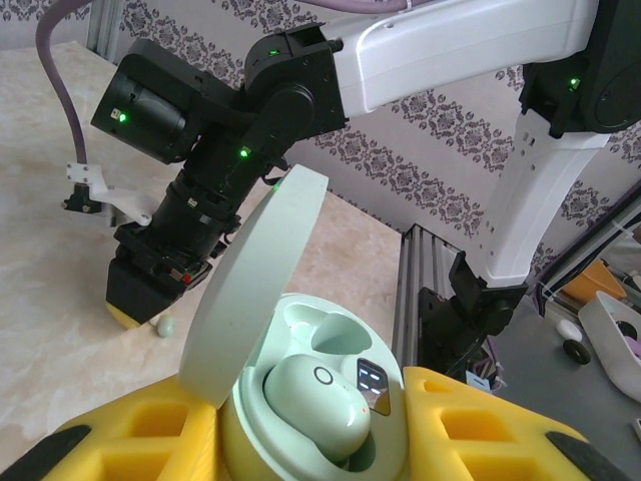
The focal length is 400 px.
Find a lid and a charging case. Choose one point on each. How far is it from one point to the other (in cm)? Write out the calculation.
Lid: pixel (252, 275), depth ≈ 6.5 cm
Charging case: pixel (247, 325), depth ≈ 6.5 cm
Difference across the image ≈ 0.8 cm
Depth difference = 6.5 - 6.5 = 0.0 cm
Distance = sqrt(difference across the image^2 + depth difference^2) = sqrt(0.8^2 + 0.0^2) = 0.8 cm
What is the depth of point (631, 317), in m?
0.832
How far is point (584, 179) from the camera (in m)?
0.696
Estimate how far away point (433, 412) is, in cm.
7.1
